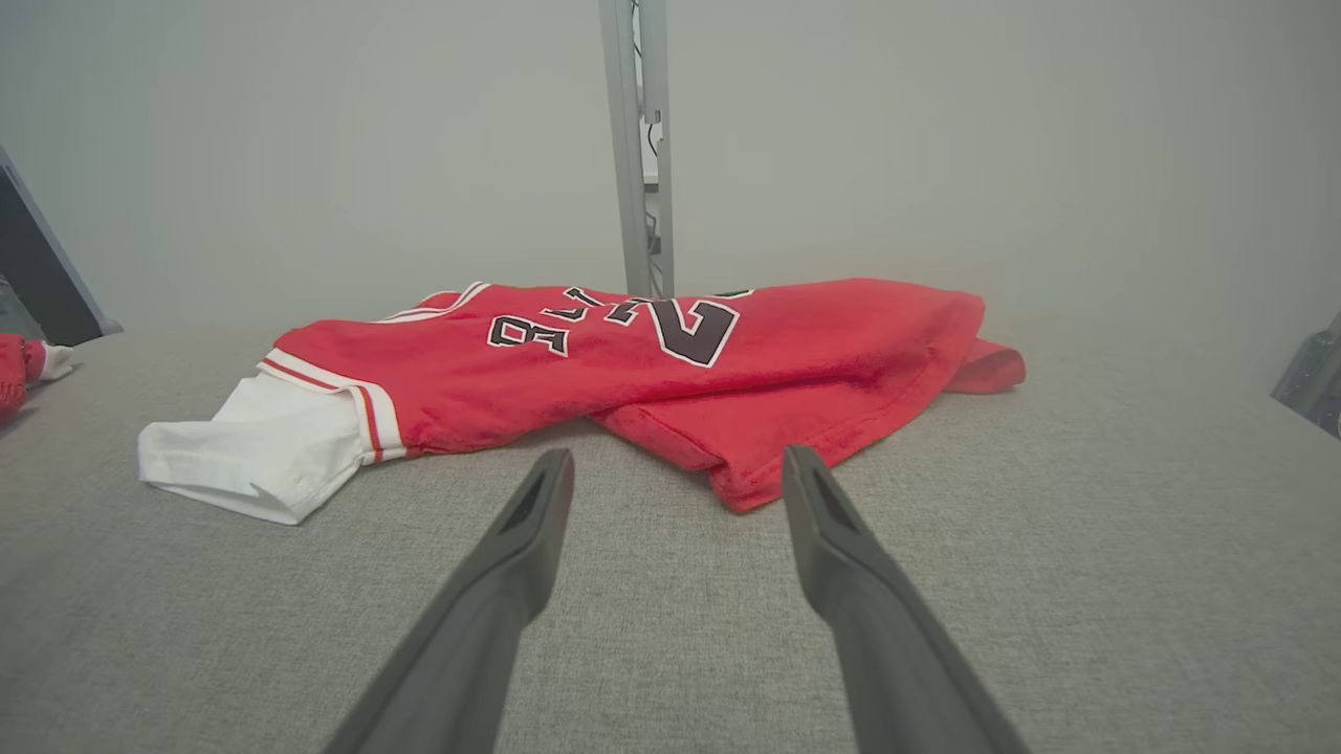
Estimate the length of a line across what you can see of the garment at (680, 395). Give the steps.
Physical span ≈ 46.0 cm
Endpoints: (224, 408), (1009, 386)
Span in pixels = √((1009 - 224)² + (408 - 386)²) = 785 px
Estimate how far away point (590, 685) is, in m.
0.172
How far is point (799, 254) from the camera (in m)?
0.717
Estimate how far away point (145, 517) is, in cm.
24.1
